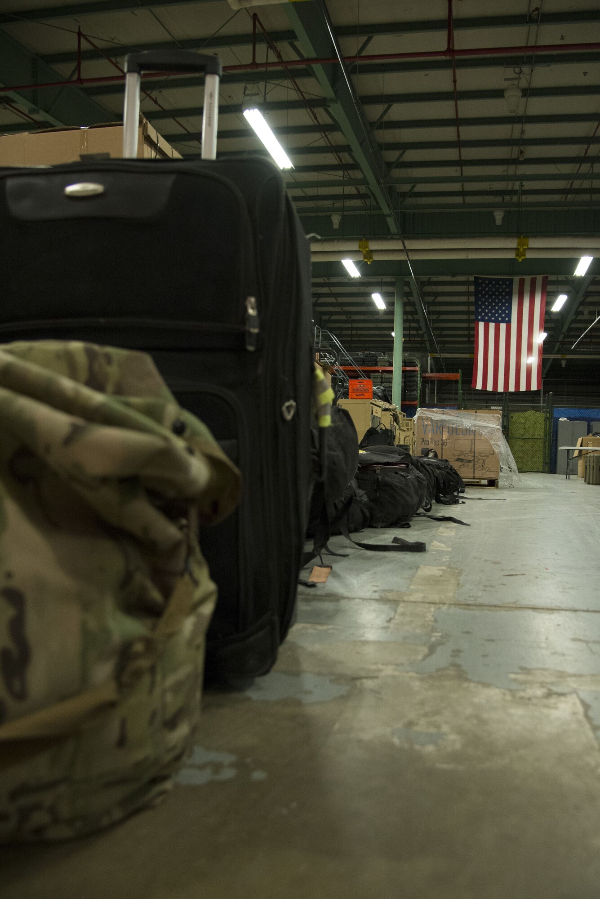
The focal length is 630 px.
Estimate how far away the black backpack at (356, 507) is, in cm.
321.9
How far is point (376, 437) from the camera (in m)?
5.539
